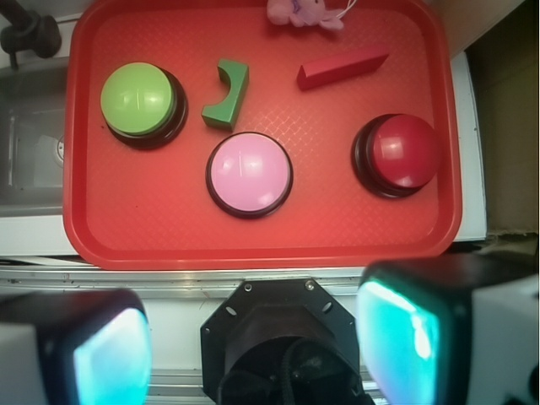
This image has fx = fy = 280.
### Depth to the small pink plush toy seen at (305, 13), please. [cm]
The distance between the lens and the small pink plush toy seen at (305, 13) is 27.0 centimeters.

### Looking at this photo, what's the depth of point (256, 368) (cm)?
In this image, the depth of point (256, 368) is roughly 18.1 centimeters.

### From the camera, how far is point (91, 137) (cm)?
Point (91, 137) lies at roughly 28.2 centimeters from the camera.

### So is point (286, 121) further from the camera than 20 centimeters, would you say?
yes

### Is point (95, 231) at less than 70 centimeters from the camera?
yes

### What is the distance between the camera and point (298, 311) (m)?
Seen from the camera, point (298, 311) lies at a depth of 0.240 meters.

